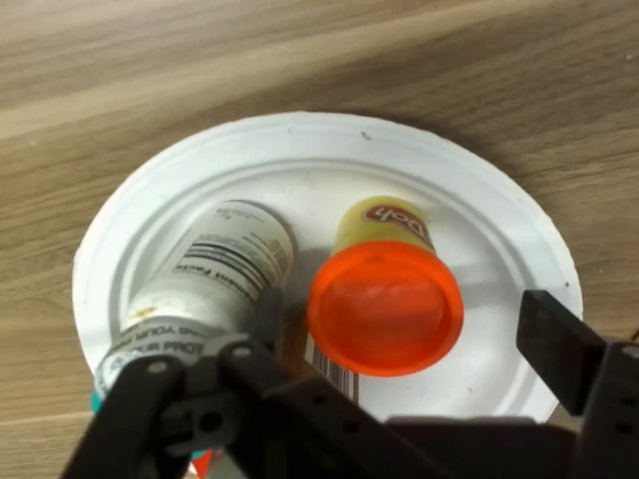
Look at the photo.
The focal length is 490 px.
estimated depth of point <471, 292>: 0.215 metres
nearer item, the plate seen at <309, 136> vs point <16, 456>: The plate seen at <309, 136>
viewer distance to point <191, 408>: 0.109 metres
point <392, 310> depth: 0.161 metres
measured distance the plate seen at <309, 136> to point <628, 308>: 0.161 metres
